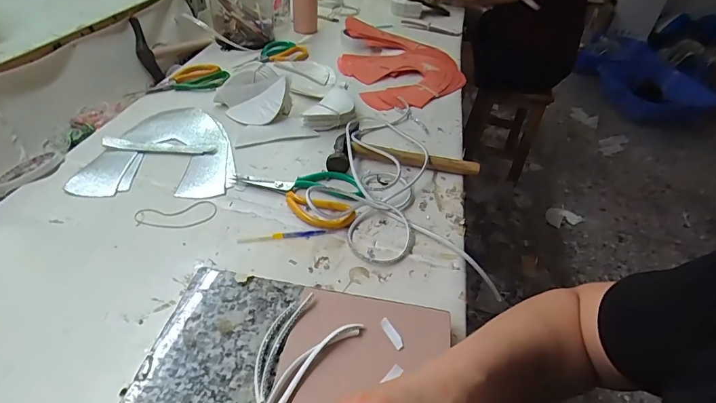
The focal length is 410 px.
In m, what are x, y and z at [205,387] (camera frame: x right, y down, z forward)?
(-0.133, 0.163, 0.360)

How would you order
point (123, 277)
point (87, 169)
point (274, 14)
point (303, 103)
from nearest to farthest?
point (123, 277) < point (87, 169) < point (303, 103) < point (274, 14)

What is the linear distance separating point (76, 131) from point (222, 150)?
0.25m

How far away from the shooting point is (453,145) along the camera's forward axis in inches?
29.02

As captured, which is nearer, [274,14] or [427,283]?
[427,283]

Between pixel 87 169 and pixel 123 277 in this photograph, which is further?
pixel 87 169

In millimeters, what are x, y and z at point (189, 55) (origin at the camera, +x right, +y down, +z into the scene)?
(-409, -354, 998)

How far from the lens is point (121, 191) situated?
567 mm

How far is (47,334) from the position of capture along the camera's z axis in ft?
1.35

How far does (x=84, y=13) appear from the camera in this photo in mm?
795

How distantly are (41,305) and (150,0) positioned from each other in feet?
2.38

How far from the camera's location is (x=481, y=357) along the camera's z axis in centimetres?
27.8

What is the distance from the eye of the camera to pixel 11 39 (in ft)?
2.25

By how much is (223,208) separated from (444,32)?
0.96 metres

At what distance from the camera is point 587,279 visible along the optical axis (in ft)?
5.00

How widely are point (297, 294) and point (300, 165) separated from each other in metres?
0.27

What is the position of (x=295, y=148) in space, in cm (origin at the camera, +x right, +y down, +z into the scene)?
(-10.4, -8.9, 68.4)

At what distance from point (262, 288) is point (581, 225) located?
5.562 ft

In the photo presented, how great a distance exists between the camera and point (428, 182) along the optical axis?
25.42 inches

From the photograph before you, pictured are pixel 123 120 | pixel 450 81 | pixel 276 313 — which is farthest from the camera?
pixel 450 81

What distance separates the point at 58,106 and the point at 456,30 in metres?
1.05

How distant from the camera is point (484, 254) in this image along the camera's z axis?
59.92 inches

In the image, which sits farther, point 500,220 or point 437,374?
point 500,220
